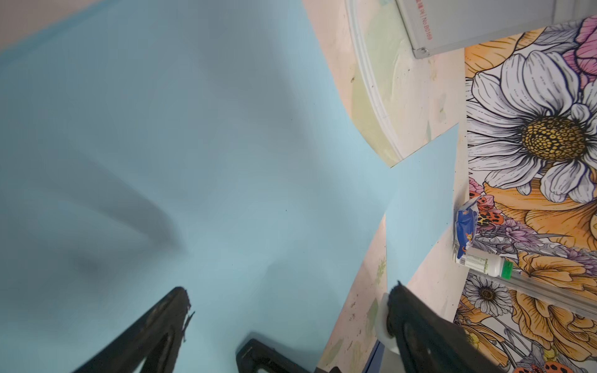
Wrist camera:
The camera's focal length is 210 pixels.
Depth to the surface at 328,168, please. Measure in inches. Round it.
7 in, roughly.
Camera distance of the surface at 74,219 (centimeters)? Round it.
8 cm from the camera.
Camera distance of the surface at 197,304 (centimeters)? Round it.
Roughly 13 cm from the viewpoint.
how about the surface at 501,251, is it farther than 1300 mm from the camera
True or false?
False.
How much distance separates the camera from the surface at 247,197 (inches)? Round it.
It's roughly 5 in from the lens.
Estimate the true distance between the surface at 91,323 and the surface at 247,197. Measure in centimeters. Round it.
Around 9 cm, point to point.
